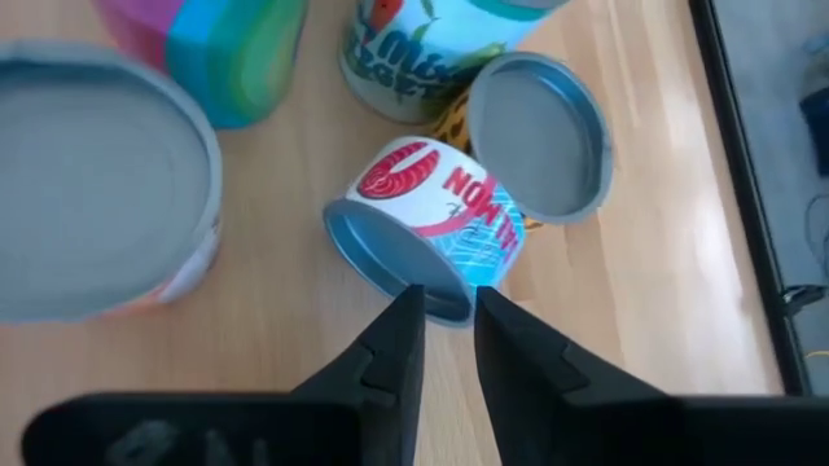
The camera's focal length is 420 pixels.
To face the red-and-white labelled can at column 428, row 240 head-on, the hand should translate 7 mm left and 14 mm up.
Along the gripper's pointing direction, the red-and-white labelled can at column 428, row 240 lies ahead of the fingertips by 11 mm.
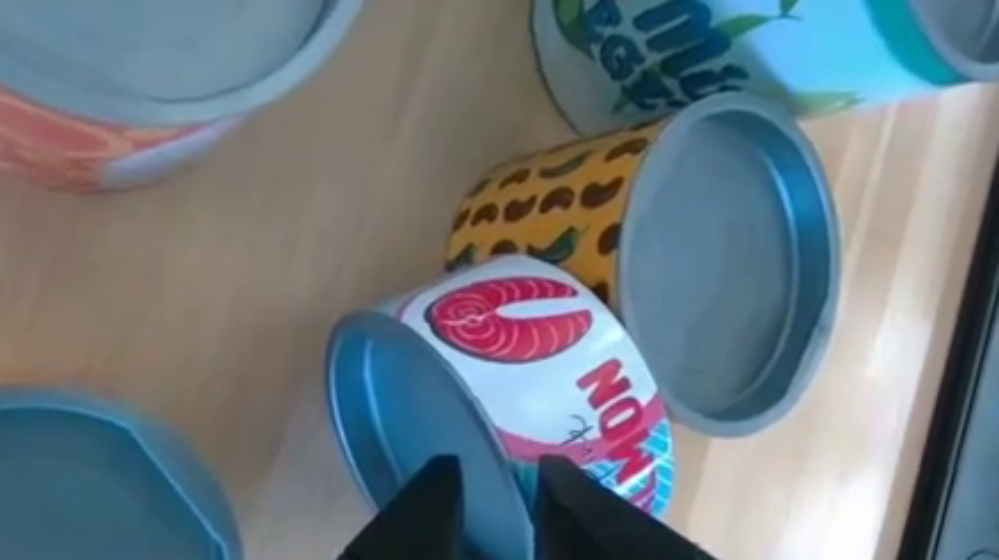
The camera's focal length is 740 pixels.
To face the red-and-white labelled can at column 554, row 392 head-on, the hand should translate 8 mm right and 10 mm up.
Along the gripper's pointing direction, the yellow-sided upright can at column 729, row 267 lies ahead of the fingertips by 56 mm.
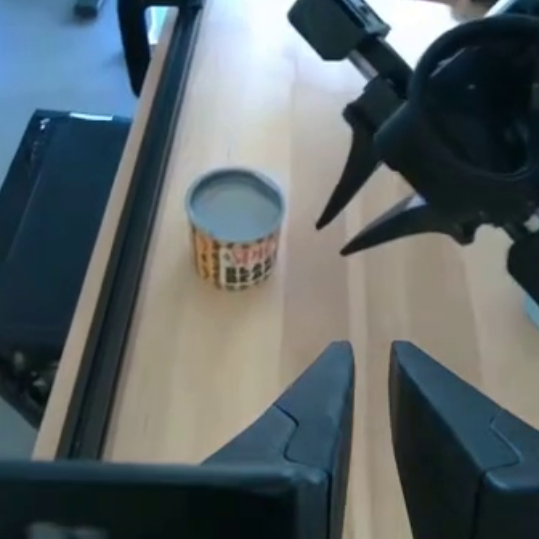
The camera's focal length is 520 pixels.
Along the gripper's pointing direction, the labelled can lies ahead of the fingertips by 223 mm.
